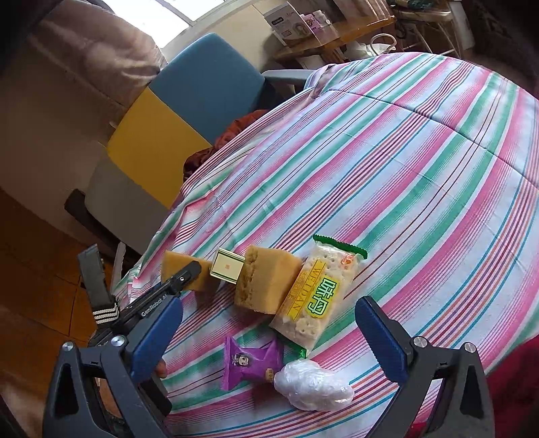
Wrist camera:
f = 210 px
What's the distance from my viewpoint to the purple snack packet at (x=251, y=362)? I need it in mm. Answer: 163
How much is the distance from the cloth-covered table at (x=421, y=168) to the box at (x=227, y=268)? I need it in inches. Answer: 10
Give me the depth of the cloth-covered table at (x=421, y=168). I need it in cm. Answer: 17
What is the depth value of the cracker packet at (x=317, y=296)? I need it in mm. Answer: 171
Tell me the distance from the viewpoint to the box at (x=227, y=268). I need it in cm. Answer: 22
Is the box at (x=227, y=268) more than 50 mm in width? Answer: No.
